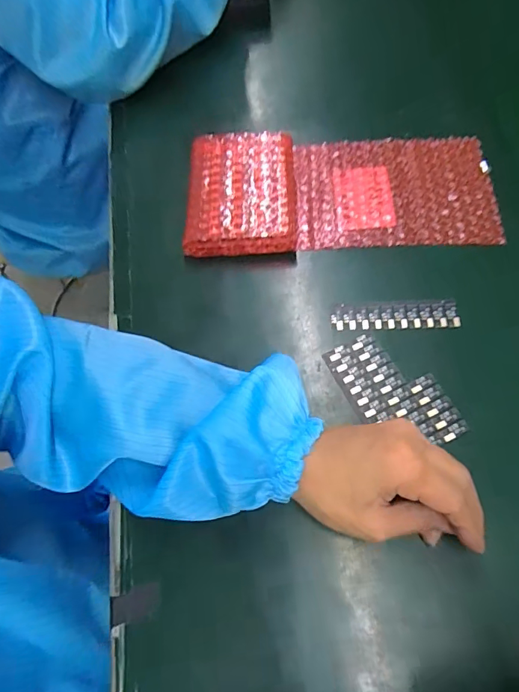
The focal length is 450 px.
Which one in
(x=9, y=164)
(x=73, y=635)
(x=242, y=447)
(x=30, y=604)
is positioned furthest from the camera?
(x=9, y=164)

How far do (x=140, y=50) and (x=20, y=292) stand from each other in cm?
31.3

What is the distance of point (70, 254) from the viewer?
743 millimetres

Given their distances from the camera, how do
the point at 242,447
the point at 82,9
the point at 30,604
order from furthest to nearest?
the point at 82,9 > the point at 30,604 > the point at 242,447

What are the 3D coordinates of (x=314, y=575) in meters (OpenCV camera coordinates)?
(0.036, 0.151, 0.292)

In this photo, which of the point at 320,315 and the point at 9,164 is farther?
the point at 9,164

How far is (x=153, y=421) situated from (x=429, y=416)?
19.6 cm

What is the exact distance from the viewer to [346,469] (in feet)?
0.84

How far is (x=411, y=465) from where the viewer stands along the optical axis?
242 mm

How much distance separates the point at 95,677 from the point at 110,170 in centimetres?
44.5

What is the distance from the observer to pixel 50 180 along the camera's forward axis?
64.1cm

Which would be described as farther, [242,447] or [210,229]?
[210,229]

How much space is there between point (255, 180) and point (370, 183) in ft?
0.36

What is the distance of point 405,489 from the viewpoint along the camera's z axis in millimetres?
243

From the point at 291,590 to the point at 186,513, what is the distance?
8.6 cm

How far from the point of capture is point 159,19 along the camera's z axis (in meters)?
0.47

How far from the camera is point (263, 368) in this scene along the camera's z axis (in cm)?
28.4

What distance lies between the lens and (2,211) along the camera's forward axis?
692 millimetres

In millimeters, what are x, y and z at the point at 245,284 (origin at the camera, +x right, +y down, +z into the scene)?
(-12, -54, 390)

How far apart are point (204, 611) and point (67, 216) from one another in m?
0.59

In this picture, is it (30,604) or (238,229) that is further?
(238,229)

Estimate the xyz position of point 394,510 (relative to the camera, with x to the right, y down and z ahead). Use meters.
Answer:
(0.080, 0.098, 0.265)

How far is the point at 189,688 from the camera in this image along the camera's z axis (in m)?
0.27
